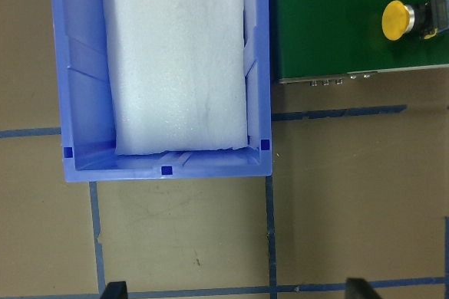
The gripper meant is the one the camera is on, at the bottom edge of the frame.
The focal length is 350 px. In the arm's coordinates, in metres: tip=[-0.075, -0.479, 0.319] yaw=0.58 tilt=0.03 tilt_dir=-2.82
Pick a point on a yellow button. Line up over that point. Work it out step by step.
Yellow button: at (395, 15)
Where the gripper would land: (222, 180)
Offset right in the picture ~ 0.181 m
Offset up in the picture ~ 0.186 m
Picture right, in the arm's axes = (cos(yaw), sin(yaw)) = (cos(0.58), sin(0.58)) = (0.836, 0.548)
Picture up, in the arm's axes = (-sin(yaw), cos(yaw)) = (-0.548, 0.836)
Move = offset right * picture right + offset up * picture up = 0.181 * (0.836, 0.548) + 0.186 * (-0.548, 0.836) = (0.049, 0.255) m
New position = tip + move = (-0.075, -0.479) + (0.049, 0.255) = (-0.026, -0.224) m
Length of the move = sqrt(0.049**2 + 0.255**2) = 0.260 m
Lined up before the move (within 0.02 m)? 0.260 >= 0.02, so no
